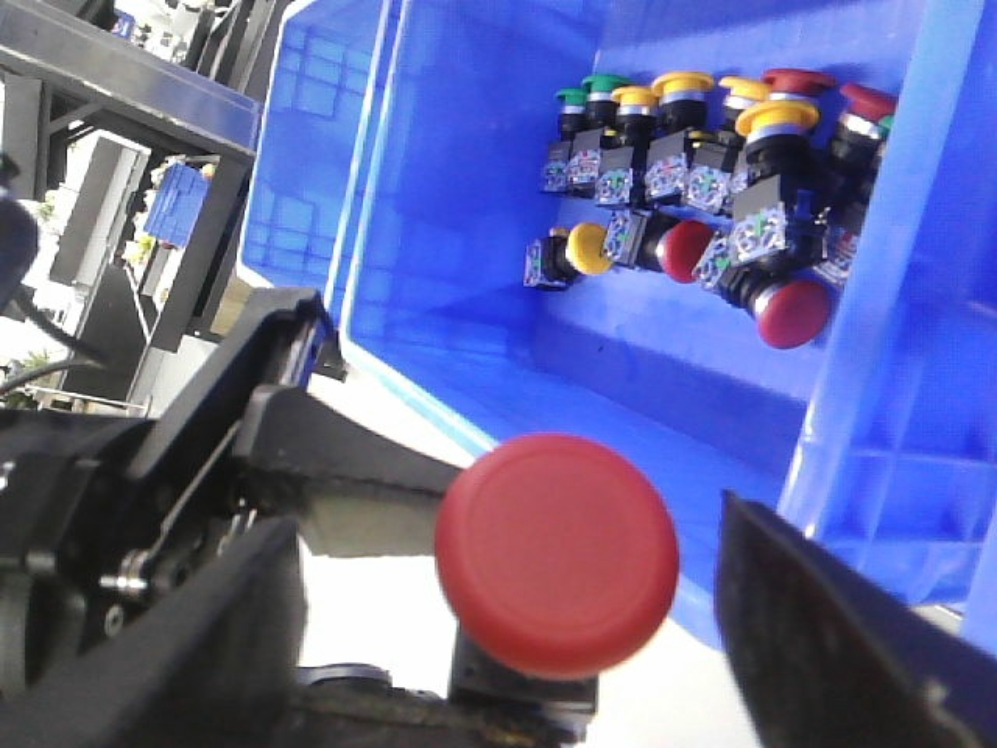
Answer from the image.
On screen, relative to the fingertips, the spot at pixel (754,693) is lower.
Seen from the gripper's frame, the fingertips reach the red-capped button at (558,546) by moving 6 mm right, 11 mm up and 11 mm back.
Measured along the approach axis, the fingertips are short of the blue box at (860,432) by 84 mm.
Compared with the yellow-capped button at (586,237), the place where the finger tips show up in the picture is lower.
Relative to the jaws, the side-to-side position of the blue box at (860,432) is 95 mm right.
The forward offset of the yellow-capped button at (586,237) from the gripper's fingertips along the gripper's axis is 430 mm.
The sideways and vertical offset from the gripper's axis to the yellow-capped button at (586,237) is 63 mm right and 38 mm down.
